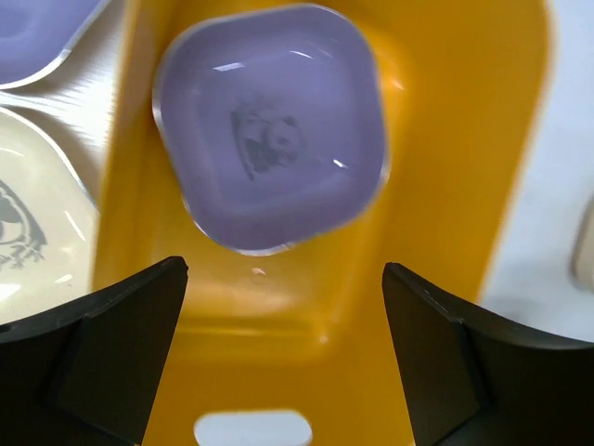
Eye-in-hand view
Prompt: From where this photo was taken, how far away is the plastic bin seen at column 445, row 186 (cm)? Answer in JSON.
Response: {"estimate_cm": 24.7}

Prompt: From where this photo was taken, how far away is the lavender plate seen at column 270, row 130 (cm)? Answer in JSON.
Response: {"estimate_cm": 25.7}

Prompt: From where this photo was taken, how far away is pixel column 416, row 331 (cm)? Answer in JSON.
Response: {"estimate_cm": 10.8}

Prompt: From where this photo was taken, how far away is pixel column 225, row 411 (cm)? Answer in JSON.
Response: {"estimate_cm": 25.4}

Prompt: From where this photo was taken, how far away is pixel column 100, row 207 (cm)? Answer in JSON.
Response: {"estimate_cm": 14.2}

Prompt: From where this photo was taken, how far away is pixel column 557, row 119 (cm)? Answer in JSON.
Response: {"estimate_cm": 35.9}

